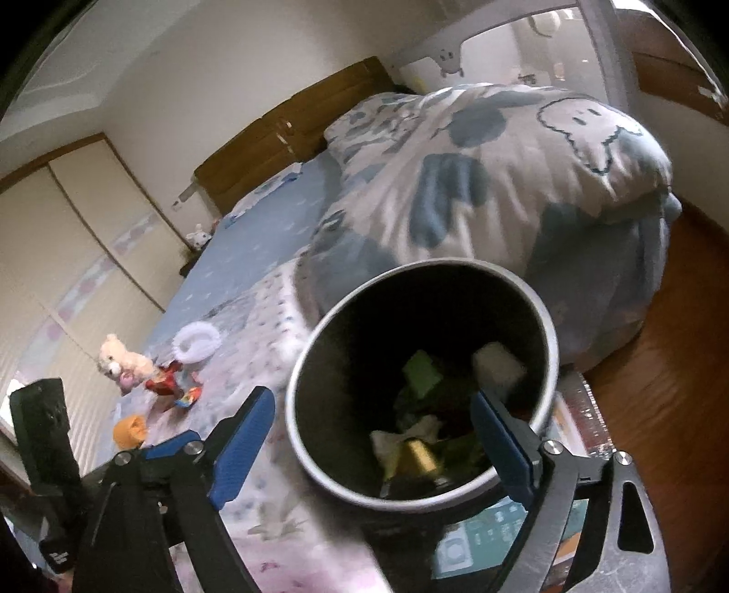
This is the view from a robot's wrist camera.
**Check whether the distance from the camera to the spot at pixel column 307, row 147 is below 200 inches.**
yes

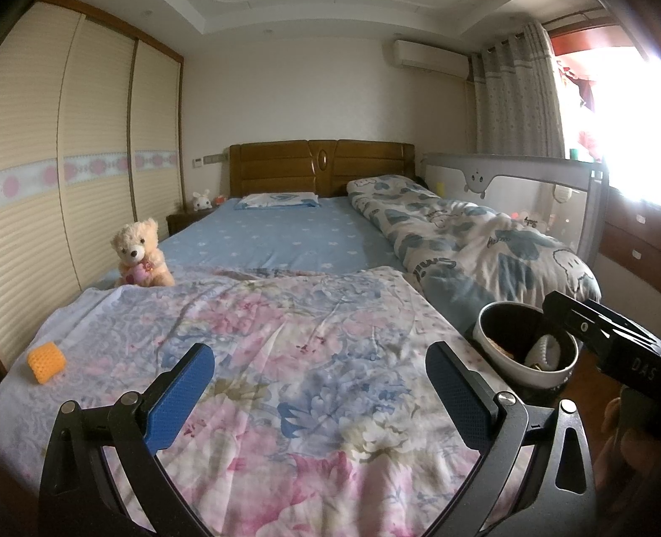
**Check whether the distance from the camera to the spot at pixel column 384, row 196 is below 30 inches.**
no

